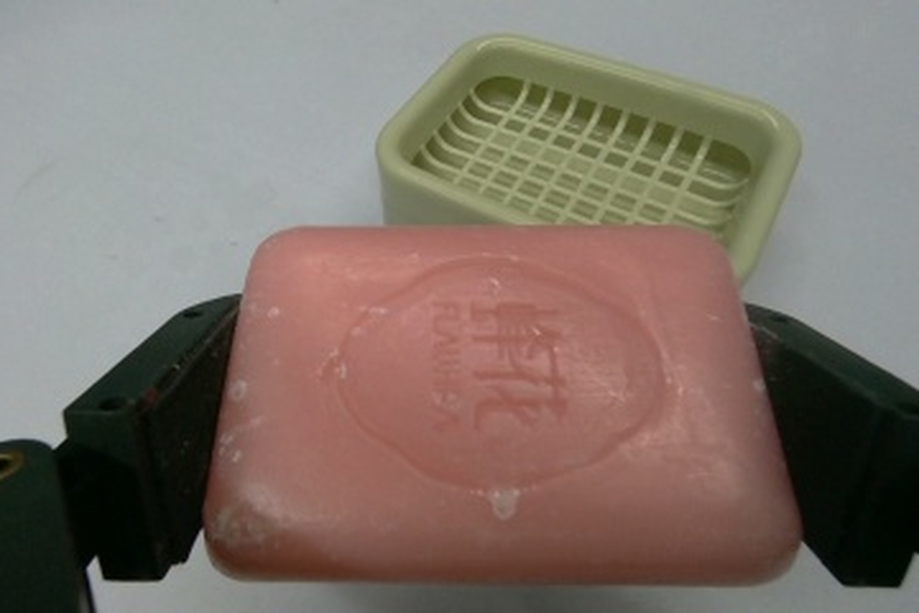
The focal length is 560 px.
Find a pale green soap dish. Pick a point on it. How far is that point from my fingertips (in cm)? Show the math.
Where the fingertips would meet: at (474, 338), depth ≈ 11.2 cm
Pale green soap dish: at (590, 144), depth ≈ 19.8 cm
Forward = object depth − fingertip depth = 19.8 − 11.2 = 8.6 cm
Right of the fingertips ≈ 4.9 cm
Down from the fingertips ≈ -6.4 cm
Straight-line distance = √(forward² + right² + down²) = √(8.6² + 4.9² + (-6.4)²) = 11.8 cm
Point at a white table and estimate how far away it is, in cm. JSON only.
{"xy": [82, 154], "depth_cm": 24.2}
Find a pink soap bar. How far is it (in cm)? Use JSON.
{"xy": [491, 399], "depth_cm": 7.2}
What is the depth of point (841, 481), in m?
0.067
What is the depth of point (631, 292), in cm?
8.0
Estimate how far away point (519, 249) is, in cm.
8.4
